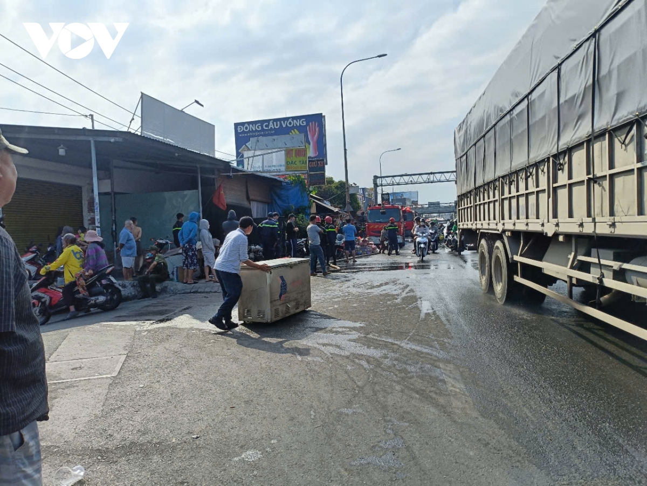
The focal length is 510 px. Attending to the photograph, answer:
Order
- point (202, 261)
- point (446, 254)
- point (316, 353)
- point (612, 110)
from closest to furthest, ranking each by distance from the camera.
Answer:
point (612, 110)
point (316, 353)
point (202, 261)
point (446, 254)

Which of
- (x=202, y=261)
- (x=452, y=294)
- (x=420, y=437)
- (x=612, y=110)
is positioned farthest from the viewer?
(x=202, y=261)

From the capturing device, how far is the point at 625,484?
9.64ft

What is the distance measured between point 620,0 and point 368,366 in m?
4.19

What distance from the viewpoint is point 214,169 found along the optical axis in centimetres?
1900

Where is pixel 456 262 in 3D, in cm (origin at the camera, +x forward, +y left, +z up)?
(1880, -487, -72)

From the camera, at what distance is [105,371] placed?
5.54 m

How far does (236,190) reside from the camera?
68.8 feet

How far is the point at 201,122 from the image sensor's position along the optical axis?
22391 millimetres

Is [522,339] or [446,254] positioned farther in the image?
[446,254]

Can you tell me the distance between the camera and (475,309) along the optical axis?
28.4ft

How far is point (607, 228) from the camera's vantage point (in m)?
4.74

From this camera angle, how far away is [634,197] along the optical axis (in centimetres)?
430

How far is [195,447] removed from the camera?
3.66m

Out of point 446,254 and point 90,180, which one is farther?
point 446,254

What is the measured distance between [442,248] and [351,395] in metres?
27.0

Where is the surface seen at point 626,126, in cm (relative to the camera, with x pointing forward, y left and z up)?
(450, -265, 102)

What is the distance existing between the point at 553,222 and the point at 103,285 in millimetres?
7783

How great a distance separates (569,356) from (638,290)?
1.46 m

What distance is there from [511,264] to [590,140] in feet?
12.8

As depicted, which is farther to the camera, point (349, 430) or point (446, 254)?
point (446, 254)

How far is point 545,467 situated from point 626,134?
9.70ft

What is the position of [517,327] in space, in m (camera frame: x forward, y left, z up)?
(7.12, -2.70, -1.17)
